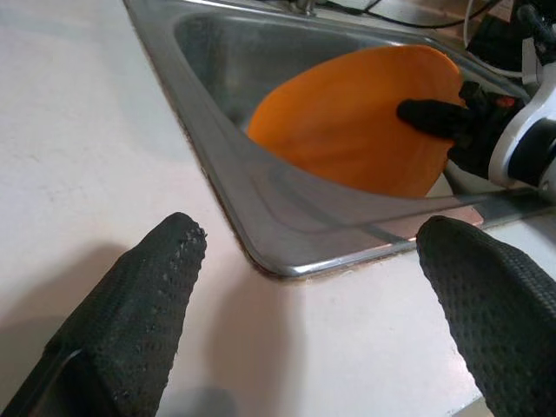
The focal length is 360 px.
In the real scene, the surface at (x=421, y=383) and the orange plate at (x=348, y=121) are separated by 22.9 centimeters, point to point.
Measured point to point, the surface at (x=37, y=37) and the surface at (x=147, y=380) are 29.3 centimeters apart.
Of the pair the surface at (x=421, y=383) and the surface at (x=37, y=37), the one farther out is the surface at (x=37, y=37).
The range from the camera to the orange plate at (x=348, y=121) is 31.0 centimeters.
